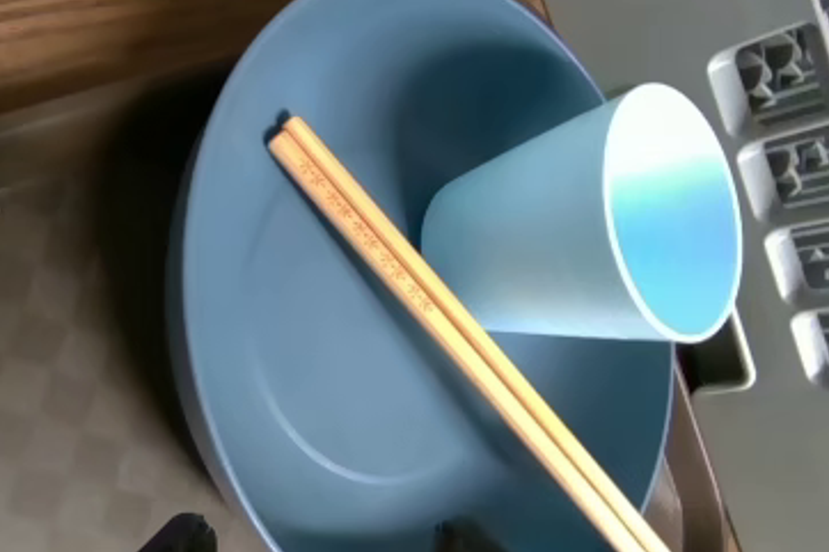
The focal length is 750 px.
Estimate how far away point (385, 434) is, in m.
0.251
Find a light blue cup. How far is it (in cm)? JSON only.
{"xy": [582, 237], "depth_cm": 20.2}
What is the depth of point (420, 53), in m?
0.252
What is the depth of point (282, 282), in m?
0.234
